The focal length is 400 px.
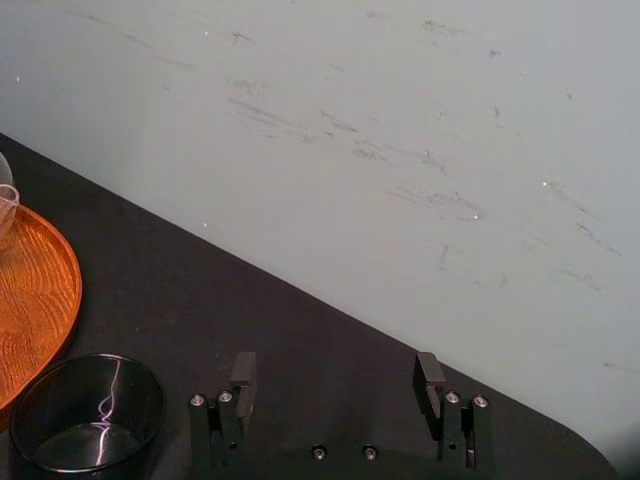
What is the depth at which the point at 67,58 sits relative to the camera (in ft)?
1.453

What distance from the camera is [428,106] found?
0.339m

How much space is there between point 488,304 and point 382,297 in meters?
0.104

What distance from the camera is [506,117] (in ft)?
1.058

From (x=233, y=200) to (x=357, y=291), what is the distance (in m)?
0.168

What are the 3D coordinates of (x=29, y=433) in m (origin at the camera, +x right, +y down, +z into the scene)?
(-0.150, 0.096, 0.200)

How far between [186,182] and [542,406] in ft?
1.480

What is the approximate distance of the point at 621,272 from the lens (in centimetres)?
33.5

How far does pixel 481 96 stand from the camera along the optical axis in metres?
0.323

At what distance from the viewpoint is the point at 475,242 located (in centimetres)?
36.5

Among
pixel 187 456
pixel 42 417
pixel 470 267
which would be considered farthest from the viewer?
pixel 470 267

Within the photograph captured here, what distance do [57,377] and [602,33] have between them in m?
0.418

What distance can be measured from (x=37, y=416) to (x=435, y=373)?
20.2 centimetres

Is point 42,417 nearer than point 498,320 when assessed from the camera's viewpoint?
Yes

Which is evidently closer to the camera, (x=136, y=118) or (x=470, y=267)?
(x=470, y=267)

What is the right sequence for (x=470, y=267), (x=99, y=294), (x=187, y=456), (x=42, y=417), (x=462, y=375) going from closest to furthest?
1. (x=42, y=417)
2. (x=187, y=456)
3. (x=99, y=294)
4. (x=470, y=267)
5. (x=462, y=375)

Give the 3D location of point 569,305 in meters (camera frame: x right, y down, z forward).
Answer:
(0.226, 0.055, 0.358)

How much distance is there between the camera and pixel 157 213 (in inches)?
18.68

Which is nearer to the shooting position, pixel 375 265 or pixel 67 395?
pixel 67 395

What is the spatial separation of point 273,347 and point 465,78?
0.925ft

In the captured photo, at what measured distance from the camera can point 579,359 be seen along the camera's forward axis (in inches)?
14.64

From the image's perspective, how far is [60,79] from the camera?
456 mm

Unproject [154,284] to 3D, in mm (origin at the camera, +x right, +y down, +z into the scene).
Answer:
(-157, 36, 367)
